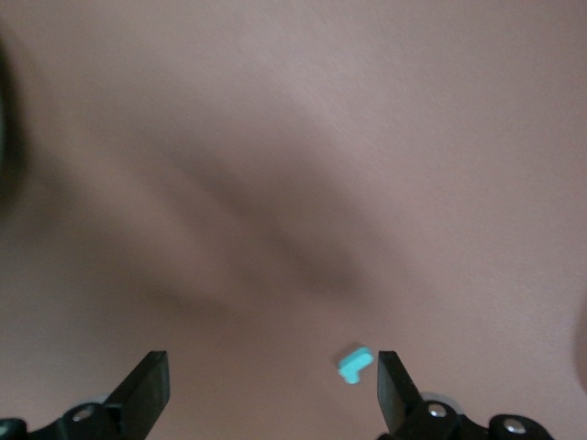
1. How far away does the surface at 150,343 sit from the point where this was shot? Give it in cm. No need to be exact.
25
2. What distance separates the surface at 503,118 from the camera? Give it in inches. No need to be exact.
8
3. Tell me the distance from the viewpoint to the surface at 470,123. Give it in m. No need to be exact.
0.21
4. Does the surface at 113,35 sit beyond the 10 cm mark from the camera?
Yep
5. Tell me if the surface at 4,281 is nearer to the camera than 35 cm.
Yep
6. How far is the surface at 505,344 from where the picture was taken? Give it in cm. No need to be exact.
25
